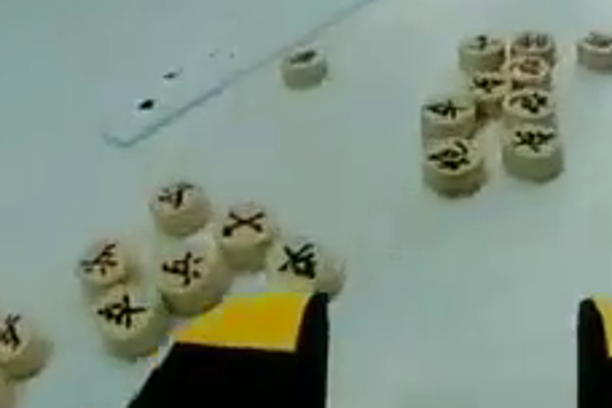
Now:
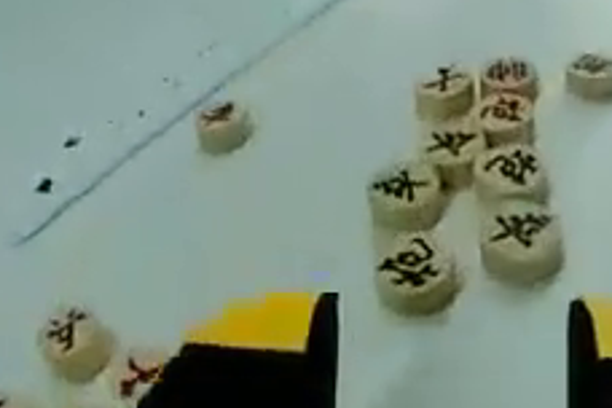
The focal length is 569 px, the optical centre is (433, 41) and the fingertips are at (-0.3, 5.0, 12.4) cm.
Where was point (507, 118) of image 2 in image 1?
[530, 72]
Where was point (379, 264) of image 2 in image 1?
[427, 158]
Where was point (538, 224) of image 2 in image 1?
[545, 138]
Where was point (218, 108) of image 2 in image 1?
[302, 54]
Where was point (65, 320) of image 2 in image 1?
[175, 188]
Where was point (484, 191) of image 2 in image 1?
[509, 119]
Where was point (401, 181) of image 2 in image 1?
[446, 106]
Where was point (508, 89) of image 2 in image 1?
[532, 53]
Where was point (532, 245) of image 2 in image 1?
[541, 151]
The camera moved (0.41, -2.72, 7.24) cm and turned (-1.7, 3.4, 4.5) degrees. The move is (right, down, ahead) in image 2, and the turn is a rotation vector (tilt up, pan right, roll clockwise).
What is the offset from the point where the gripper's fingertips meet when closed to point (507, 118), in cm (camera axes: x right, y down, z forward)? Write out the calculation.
Same point in image 1: (530, 72)
Lens distortion: small
Corrected for the turn = (530, 72) rotated by (1.7, -3.4, -4.5) degrees = (497, 49)
Disparity in y = 49 − 118 = -69 px
Pixels from centre = 49 − 41 = 8 px
Depth = (focal length × move down − pixels from centre × move ahead) ÷ disparity = (569 × (-2.72) − 8 × 7.24) ÷ (-69) = (-1547.68 − 57.92) ÷ (-69) = -1605.6 ÷ (-69) = 23.3 cm
Right of the camera = (x − centre x) × depth ÷ focal length = (507 − 433) × 23.3 ÷ 569 = 3.0 cm
Down from the camera = (y − centre y) × depth ÷ focal length = (118 − 41) × 23.3 ÷ 569 = 3.2 cm
Offset = (right, down, depth) − fingertips = (3.0, 3.2, 23.3) − (-0.3, 5.0, 12.4) = (3.3, -1.8, 10.9) cm
Would closing now pinch that exact spot? no
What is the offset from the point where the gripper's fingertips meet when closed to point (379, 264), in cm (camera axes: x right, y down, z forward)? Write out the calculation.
Same point in image 1: (427, 158)
Lens distortion: too large to triangulate
Depth ≈ 16.8 cm
Right of the camera ≈ -1.7 cm
Down from the camera ≈ 7.0 cm
Offset = (right, down, depth) − fingertips = (-1.7, 7.0, 16.8) − (-0.3, 5.0, 12.4) = (-1.4, 2.0, 4.4) cm
Would closing now pinch that exact spot? no
